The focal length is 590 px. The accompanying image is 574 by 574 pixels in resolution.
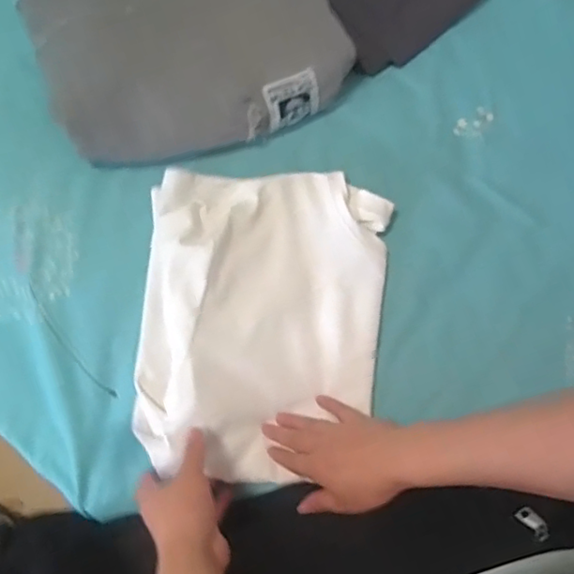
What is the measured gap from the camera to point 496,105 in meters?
0.764

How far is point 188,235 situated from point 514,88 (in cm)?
47.1

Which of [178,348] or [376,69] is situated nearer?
[178,348]

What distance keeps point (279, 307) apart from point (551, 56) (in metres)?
0.508

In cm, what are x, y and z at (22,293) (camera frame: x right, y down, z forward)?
(-30.3, 0.7, 68.8)

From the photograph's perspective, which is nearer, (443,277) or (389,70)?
(443,277)

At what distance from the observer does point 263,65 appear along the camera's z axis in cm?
69.9

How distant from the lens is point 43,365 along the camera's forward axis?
2.217 feet

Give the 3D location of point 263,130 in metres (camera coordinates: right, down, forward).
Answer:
(-0.028, -0.187, 0.709)

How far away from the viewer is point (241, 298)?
25.69 inches

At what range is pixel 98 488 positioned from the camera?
2.175 ft

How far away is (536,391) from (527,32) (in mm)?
485

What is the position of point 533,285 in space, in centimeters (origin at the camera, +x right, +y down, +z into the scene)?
(29.9, -0.2, 70.3)

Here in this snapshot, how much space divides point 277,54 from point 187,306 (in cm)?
32.0

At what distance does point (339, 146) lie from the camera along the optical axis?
757mm

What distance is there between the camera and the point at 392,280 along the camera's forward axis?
693 millimetres

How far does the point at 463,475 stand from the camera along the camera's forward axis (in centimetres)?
48.1

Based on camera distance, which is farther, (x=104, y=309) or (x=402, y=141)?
(x=402, y=141)

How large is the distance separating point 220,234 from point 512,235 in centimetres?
35.7

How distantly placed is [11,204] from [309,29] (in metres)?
0.412

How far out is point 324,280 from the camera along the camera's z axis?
0.675 meters
